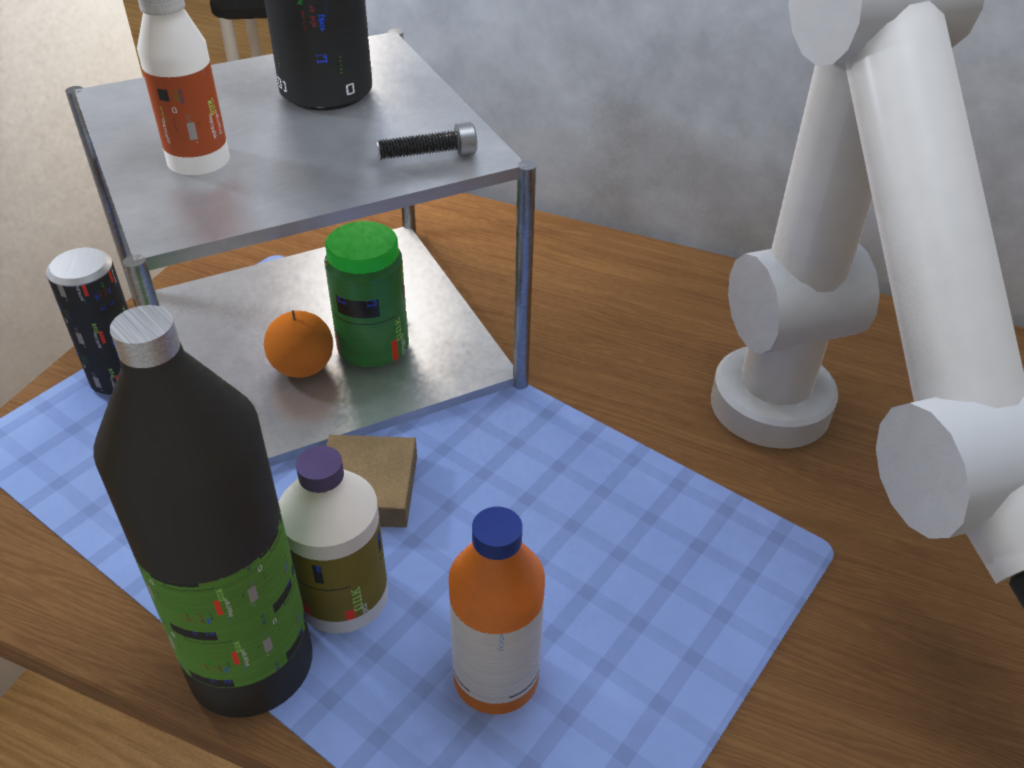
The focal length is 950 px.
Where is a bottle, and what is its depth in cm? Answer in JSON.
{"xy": [496, 615], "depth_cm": 57.2}
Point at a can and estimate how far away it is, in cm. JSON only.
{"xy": [90, 310], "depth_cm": 80.6}
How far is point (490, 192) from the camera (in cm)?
114.2
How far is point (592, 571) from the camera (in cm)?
74.1
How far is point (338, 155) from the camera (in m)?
0.74
